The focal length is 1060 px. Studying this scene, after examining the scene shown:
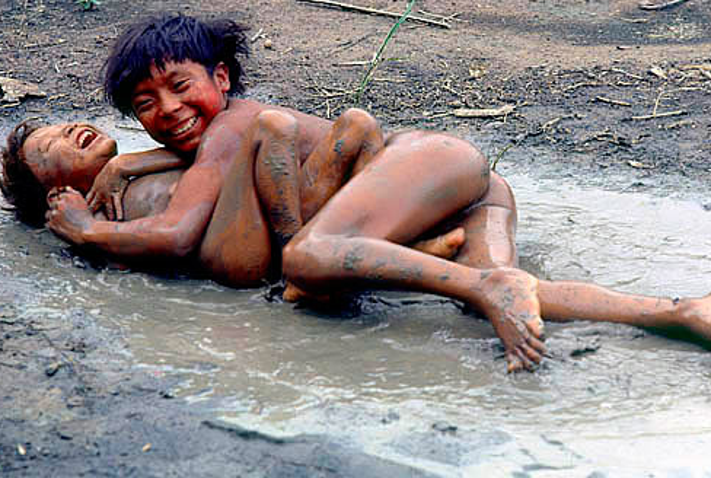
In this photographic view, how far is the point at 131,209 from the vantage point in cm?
403

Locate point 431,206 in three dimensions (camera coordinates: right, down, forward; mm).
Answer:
(256, -110, 3576)

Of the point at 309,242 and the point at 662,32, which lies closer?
the point at 309,242

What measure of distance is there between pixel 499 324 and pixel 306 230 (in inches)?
27.5

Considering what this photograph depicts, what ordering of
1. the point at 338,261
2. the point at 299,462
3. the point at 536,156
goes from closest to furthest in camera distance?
the point at 299,462 < the point at 338,261 < the point at 536,156

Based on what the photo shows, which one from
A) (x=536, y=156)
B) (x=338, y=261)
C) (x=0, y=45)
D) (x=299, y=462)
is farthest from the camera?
(x=0, y=45)

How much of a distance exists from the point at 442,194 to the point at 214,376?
1003 mm

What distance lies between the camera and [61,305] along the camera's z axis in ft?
12.2

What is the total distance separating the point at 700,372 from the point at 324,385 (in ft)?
3.65

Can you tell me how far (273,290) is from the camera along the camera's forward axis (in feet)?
12.5

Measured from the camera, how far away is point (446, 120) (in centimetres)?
552

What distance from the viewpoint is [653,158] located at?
5.06 m

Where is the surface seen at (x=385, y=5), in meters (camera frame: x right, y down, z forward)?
(0.20, -1.60, 7.27)

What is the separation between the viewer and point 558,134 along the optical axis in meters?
5.34

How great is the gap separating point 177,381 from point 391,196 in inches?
36.8

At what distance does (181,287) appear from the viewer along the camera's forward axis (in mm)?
3887

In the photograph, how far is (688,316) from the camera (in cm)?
326

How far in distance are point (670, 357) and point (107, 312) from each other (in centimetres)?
186

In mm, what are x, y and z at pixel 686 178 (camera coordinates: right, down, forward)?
(1491, -273, 4849)

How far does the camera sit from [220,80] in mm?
4115

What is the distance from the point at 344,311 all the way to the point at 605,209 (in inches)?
58.7

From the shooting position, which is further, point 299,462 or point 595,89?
point 595,89

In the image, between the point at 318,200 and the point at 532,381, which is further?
the point at 318,200
